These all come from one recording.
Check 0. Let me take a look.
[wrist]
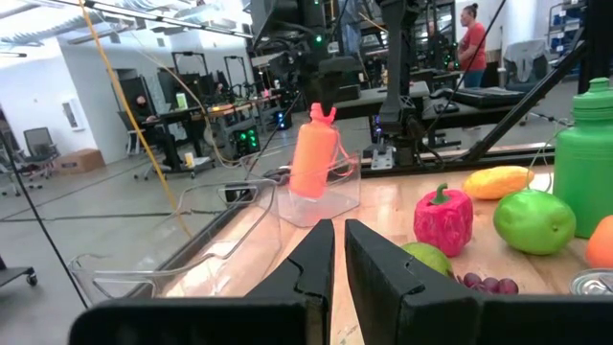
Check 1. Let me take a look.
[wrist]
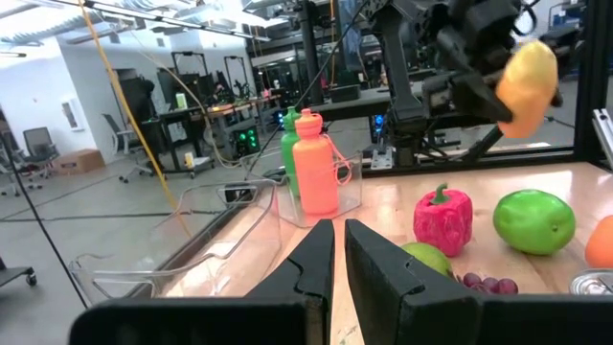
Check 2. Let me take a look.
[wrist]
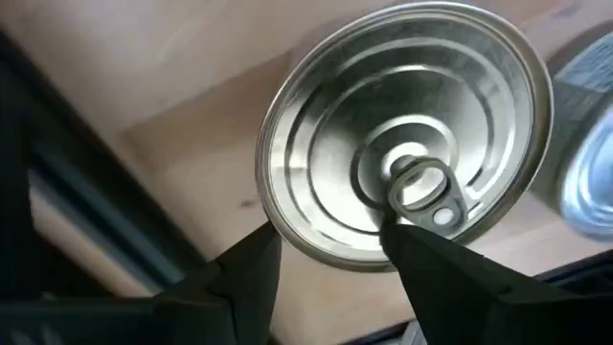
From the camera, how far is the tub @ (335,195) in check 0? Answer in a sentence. Relative to the camera, the tub @ (335,195) in check 0 sits at a depth of 60.3 cm.
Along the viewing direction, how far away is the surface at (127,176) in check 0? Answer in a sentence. In camera coordinates, the surface at (127,176) in check 0 has a depth of 475.7 cm.
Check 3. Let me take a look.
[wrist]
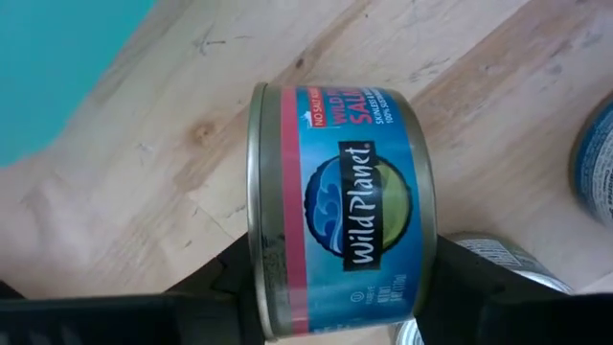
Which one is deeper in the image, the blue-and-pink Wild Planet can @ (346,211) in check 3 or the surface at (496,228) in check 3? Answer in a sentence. Of the surface at (496,228) in check 3 and the blue-and-pink Wild Planet can @ (346,211) in check 3, the one sitting further away is the surface at (496,228) in check 3.
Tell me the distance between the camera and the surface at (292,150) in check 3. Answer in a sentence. The surface at (292,150) in check 3 lies at roughly 7.1 cm from the camera.
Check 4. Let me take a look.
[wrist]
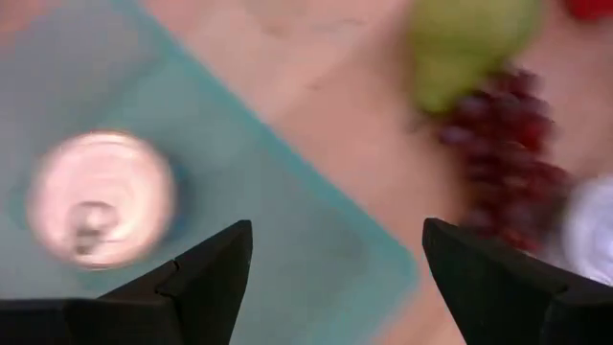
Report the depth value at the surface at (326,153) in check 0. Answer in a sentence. The surface at (326,153) in check 0 appears at a camera distance of 57.8 cm.
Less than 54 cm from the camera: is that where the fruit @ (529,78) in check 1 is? Yep
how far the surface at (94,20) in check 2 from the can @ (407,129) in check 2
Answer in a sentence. In the real scene, the surface at (94,20) in check 2 and the can @ (407,129) in check 2 are separated by 11.1 cm, point to point.
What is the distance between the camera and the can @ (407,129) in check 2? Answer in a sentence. From where the picture was taken, the can @ (407,129) in check 2 is about 10.1 cm away.
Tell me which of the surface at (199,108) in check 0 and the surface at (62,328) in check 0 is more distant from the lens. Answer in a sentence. Looking at the surface at (199,108) in check 0 and the surface at (62,328) in check 0, the one further back is the surface at (199,108) in check 0.
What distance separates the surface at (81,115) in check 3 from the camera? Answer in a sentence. Along the camera's viewing axis, the surface at (81,115) in check 3 is 15.7 cm out.
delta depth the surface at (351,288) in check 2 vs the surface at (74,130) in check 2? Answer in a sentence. Measured from the camera, the surface at (351,288) in check 2 sits behind the surface at (74,130) in check 2 by 8.1 cm.
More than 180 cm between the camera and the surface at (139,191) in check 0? Yep
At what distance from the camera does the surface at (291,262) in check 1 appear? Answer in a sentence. From where the picture was taken, the surface at (291,262) in check 1 is about 7.3 cm away.
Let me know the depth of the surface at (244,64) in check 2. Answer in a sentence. The surface at (244,64) in check 2 appears at a camera distance of 11.7 cm.
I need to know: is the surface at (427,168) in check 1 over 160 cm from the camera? Nope
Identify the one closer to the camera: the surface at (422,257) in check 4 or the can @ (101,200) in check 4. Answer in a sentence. Of the surface at (422,257) in check 4 and the can @ (101,200) in check 4, the camera is closer to the can @ (101,200) in check 4.
